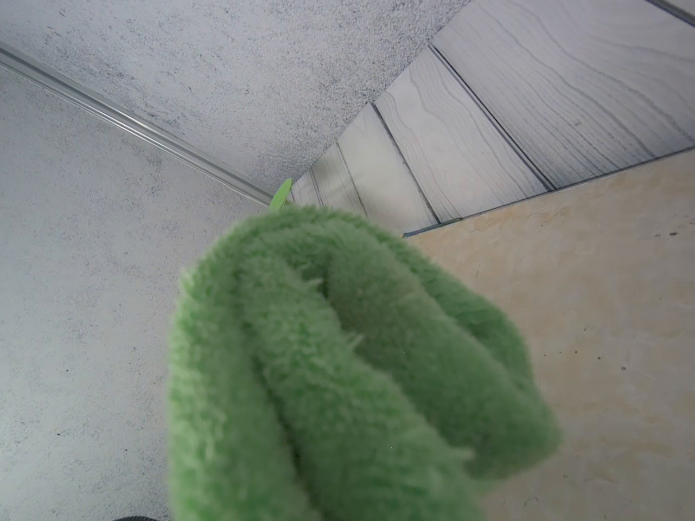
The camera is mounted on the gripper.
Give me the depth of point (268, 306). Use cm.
About 6.4 centimetres.
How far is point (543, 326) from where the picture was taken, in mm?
The camera is 425 millimetres from point (543, 326).
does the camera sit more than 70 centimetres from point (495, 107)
no
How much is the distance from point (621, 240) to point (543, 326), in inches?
That's roughly 4.4 inches.
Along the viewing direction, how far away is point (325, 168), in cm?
I'd estimate 67.6 centimetres.
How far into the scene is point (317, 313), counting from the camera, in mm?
Around 65 millimetres.
